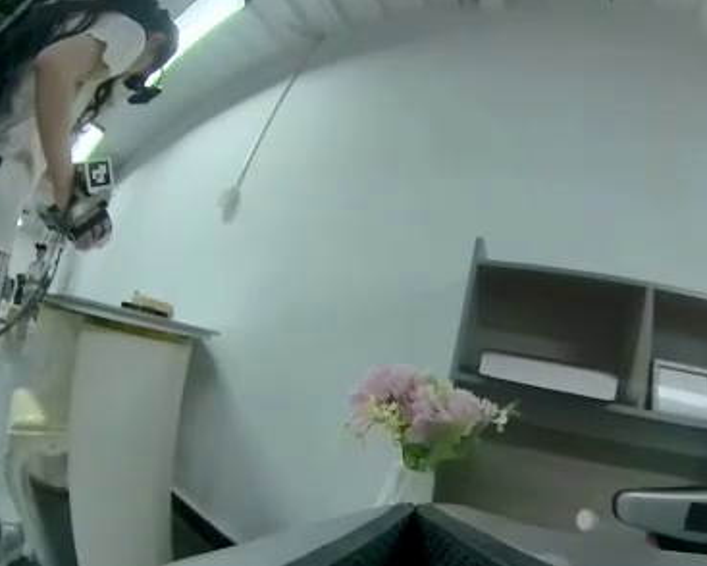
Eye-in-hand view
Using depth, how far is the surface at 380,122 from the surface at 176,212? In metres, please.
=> 1.141
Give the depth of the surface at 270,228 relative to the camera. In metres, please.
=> 1.015
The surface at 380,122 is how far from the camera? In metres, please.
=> 0.968
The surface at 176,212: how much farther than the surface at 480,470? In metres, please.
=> 1.056
